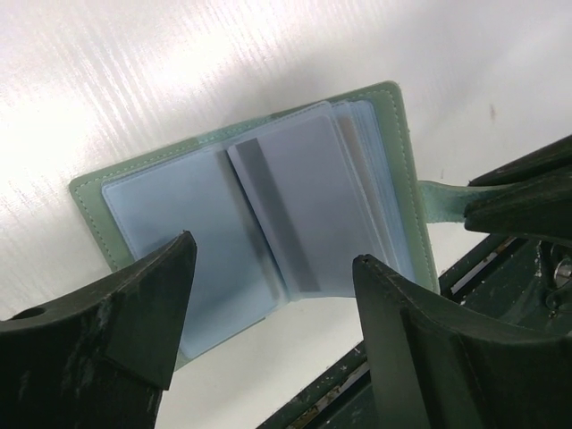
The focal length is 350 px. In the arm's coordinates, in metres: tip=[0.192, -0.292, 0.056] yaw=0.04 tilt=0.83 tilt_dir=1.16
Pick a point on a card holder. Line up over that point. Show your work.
Card holder: at (224, 224)
Where the gripper would land: (248, 247)
Error right in the picture: about -0.012 m
Error up in the picture: about 0.012 m
Picture right, in the arm's axes = (cos(yaw), sin(yaw)) = (cos(0.04), sin(0.04)) = (0.999, 0.040)
Picture up, in the arm's axes = (-sin(yaw), cos(yaw)) = (-0.040, 0.999)
Move = error right * picture right + error up * picture up = -0.012 * (0.999, 0.040) + 0.012 * (-0.040, 0.999) = (-0.012, 0.012) m
Goal = tip + move = (0.192, -0.292) + (-0.012, 0.012) = (0.180, -0.280) m
Distance to move = sqrt((-0.012)^2 + 0.012^2) = 0.017 m
Already lined up (within 0.02 m)? 0.017 < 0.02, so yes
